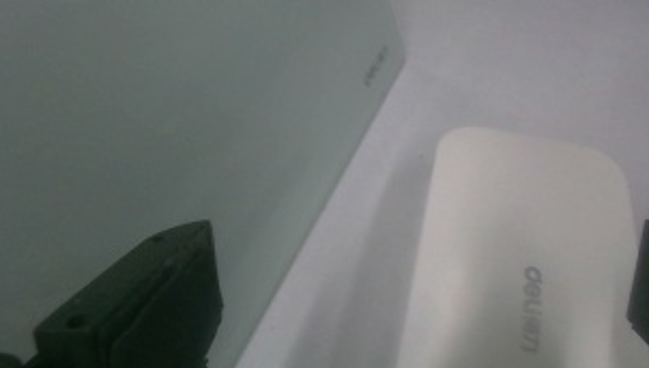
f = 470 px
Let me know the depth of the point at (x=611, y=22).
21.5 centimetres
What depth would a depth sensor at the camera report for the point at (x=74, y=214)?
9.6 centimetres
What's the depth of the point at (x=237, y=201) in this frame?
13.8 centimetres
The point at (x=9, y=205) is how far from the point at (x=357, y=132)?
12.0 centimetres
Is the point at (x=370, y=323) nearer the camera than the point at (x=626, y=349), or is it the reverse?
the point at (x=626, y=349)
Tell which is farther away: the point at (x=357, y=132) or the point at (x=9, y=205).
the point at (x=357, y=132)
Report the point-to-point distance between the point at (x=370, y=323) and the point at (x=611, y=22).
18.9 centimetres
